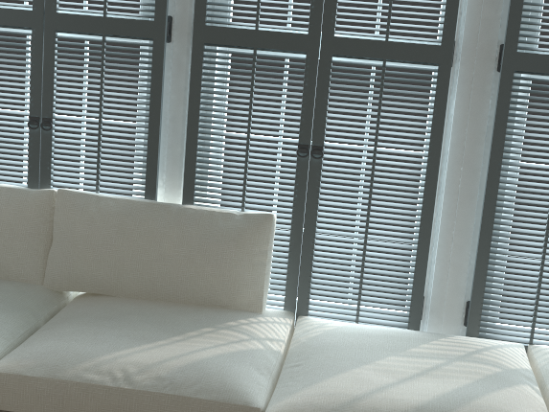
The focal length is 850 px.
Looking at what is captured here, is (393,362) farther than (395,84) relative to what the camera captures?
No

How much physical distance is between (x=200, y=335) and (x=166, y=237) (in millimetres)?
411

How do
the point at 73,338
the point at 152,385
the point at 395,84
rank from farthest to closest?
the point at 395,84
the point at 73,338
the point at 152,385

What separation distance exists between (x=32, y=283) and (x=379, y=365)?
124 cm

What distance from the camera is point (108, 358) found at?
243 centimetres

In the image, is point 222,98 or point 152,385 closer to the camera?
point 152,385

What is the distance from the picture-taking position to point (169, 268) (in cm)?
286

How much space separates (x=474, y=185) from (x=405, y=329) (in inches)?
21.6

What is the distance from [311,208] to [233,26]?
0.68 metres

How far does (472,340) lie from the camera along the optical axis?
2781 millimetres

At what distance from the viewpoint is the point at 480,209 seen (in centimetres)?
288

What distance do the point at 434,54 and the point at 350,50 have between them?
27cm

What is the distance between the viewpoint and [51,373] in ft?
7.74

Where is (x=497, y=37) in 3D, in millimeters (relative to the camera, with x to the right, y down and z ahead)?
(727, -548, 2751)

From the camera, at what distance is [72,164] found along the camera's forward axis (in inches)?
118

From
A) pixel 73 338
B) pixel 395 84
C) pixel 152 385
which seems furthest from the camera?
pixel 395 84

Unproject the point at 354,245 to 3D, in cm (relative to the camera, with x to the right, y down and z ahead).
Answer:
(27, 14, 292)

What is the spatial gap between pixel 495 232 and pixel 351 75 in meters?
0.71

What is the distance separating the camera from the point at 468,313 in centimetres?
291

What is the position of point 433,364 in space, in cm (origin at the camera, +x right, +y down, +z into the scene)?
(47, 47, 256)

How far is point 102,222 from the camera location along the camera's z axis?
291cm

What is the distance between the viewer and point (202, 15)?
111 inches
